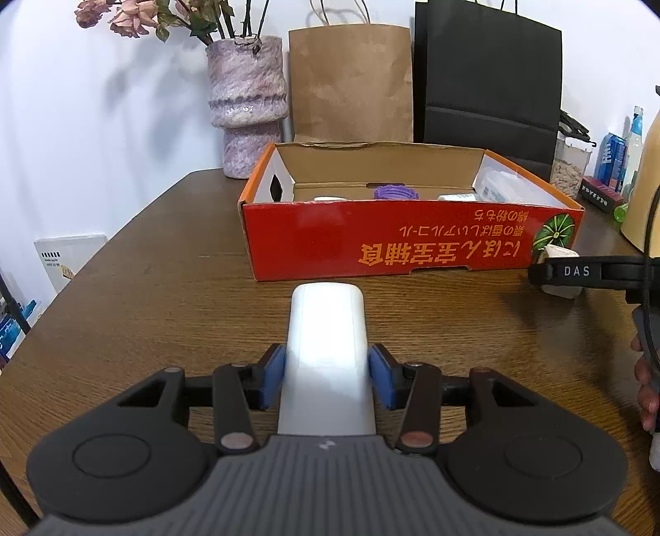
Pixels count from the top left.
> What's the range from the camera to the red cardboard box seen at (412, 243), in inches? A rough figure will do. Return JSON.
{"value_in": 9}
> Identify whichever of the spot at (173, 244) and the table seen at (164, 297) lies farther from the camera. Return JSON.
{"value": "spot at (173, 244)"}
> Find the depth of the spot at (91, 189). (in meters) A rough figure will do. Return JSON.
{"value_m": 0.62}
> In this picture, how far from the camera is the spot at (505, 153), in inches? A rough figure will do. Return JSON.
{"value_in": 17}
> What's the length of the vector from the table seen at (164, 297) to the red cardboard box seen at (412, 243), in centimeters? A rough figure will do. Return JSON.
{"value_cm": 21}
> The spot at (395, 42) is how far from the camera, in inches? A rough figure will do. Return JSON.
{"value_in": 15}
